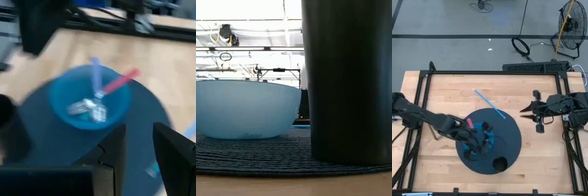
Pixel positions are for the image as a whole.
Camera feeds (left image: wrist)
how far the red-handled utensil at (120, 81) from gripper fingers
Give it in millimeters. 307 millimeters away.
In gripper-forward terms, how far away is the light blue bowl at (90, 95) from the tips? Give it in millimeters. Close to 329 millimeters.
Give me the side offset to the light blue bowl at (90, 95), measured from the fingertips. Give it in millimeters. Estimate: 91 millimeters left.
